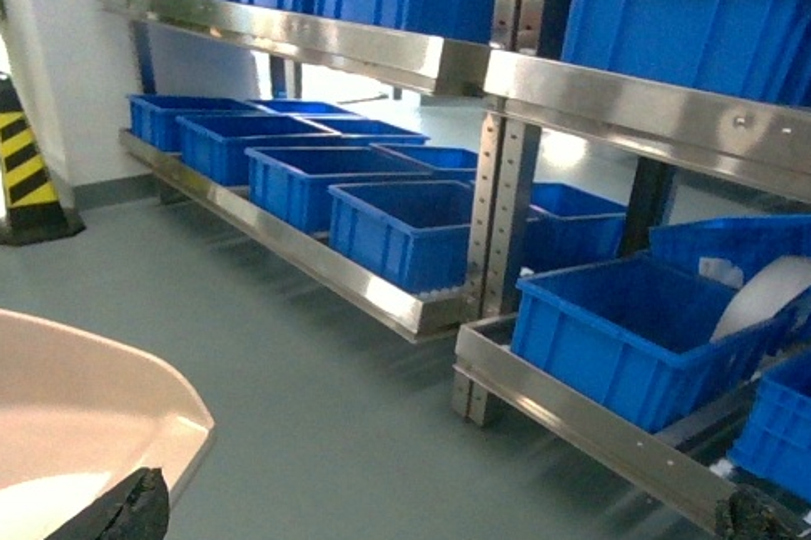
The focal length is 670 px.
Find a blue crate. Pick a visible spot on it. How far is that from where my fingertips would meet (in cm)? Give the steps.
Where the fingertips would meet: at (443, 491), depth: about 10.1 cm
Blue crate: at (653, 365), depth: about 112.4 cm
Forward = object depth - fingertip depth = 112.4 - 10.1 = 102.3 cm
Right of the fingertips: about 44.3 cm
Down from the fingertips: about 2.0 cm
Distance = sqrt(forward^2 + right^2 + down^2) = sqrt(102.3^2 + 44.3^2 + 2.0^2) = 111.5 cm
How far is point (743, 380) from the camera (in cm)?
138.1
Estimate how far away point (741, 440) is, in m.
1.11
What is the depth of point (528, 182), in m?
1.37
